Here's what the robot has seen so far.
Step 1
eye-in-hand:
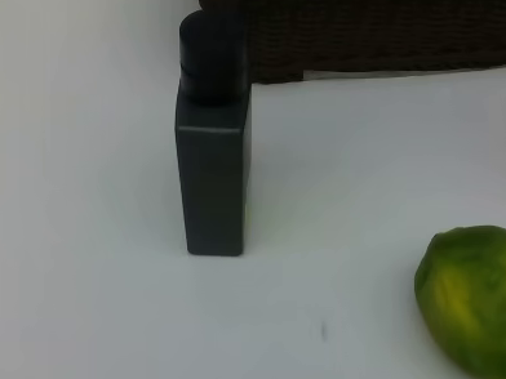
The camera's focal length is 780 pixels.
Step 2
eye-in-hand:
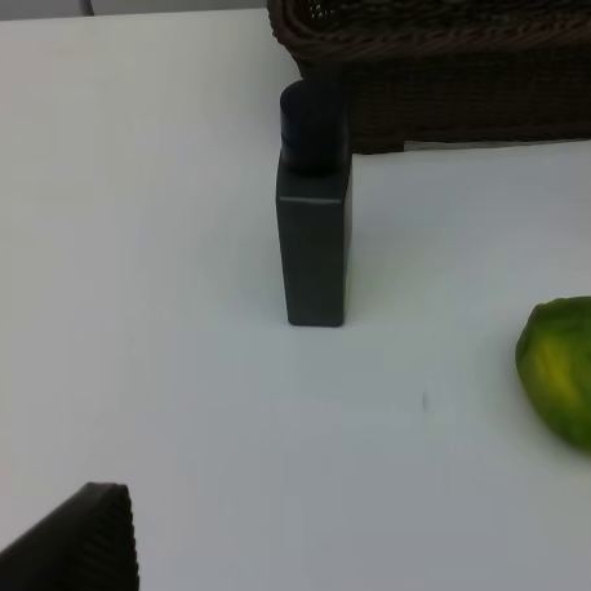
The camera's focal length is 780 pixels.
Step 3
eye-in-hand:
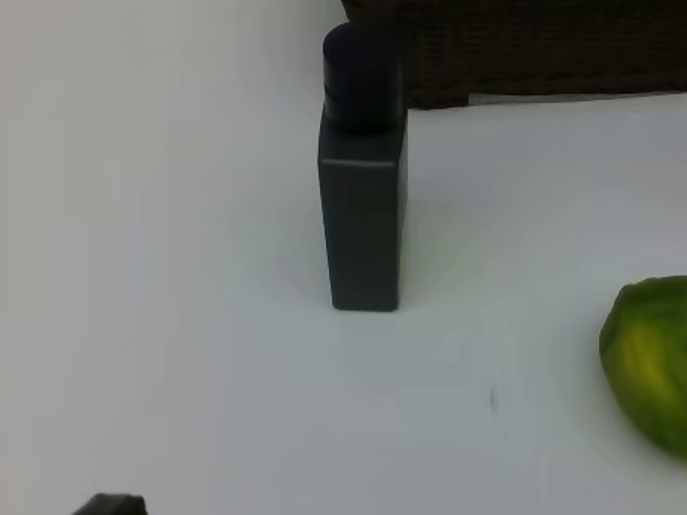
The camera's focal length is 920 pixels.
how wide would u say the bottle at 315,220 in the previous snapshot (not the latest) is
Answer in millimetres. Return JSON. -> {"answer_mm": 35}
